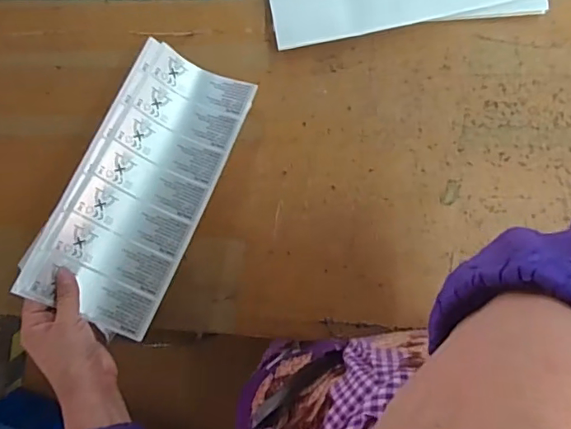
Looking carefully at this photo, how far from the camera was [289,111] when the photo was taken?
56.4 cm

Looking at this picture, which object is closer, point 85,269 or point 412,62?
point 85,269

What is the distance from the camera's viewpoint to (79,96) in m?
0.568

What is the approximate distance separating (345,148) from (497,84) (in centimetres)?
17.8

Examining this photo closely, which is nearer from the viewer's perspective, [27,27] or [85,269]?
[85,269]

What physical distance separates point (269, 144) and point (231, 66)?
102mm

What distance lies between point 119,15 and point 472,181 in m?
0.451

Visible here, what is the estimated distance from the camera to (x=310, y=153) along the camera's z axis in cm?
56.3

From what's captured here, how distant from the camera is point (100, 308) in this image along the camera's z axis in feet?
1.671

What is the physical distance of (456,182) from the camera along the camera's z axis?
21.63 inches

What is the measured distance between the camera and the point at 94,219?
0.507 meters

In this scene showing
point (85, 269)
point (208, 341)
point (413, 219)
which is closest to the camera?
point (85, 269)

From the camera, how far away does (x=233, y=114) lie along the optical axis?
555 mm

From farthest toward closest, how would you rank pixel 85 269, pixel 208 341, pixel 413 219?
1. pixel 208 341
2. pixel 413 219
3. pixel 85 269

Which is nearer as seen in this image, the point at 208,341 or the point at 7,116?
the point at 7,116

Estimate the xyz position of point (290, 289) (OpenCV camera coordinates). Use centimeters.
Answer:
(0.5, 8.1, 55.6)

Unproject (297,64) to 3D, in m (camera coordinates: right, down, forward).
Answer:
(0.013, -0.173, 0.566)

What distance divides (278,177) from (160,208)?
0.438ft

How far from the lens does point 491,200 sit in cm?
54.7

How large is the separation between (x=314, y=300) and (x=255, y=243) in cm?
8.9

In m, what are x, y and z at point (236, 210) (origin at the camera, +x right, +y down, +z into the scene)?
(-0.055, -0.005, 0.560)

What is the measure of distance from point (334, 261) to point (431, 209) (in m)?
0.118

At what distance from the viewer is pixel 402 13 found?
1.784ft
